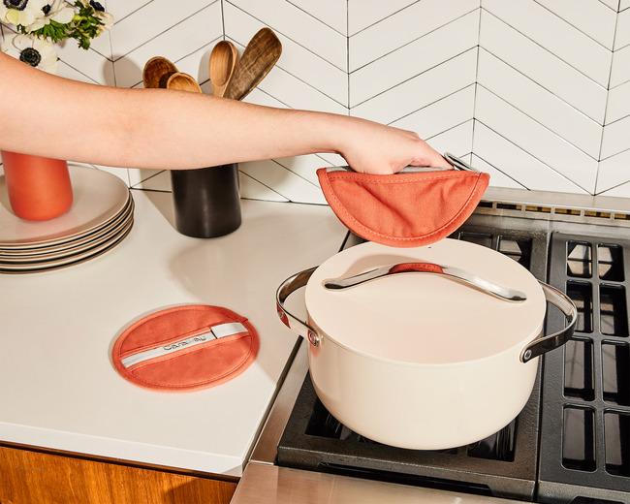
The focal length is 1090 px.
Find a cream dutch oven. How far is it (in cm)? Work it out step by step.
Location: (425, 340)
Opposite edges: (285, 323), (561, 343)
Size in the image = sqrt((561 - 285)**2 + (343 - 323)**2) = 277 px
True size ~ 29.7 cm
Distance = focal length * true size / size in the image = 1090 * 29.7 / 277 = 116.9 cm
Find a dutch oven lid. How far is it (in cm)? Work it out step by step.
Location: (425, 304)
Opposite edges: (305, 300), (546, 306)
Size in the image = sqrt((546 - 305)**2 + (306 - 300)**2) = 241 px
True size ~ 26.3 cm
Distance = focal length * true size / size in the image = 1090 * 26.3 / 241 = 119.0 cm
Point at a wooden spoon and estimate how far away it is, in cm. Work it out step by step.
Location: (254, 64)
Opposite edges: (232, 98), (273, 33)
Size in the image = sqrt((273 - 232)**2 + (98 - 33)**2) = 77 px
True size ~ 11.6 cm
Distance = focal length * true size / size in the image = 1090 * 11.6 / 77 = 164.2 cm
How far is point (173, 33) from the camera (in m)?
1.769
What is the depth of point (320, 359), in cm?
119.6
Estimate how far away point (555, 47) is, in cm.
159.9
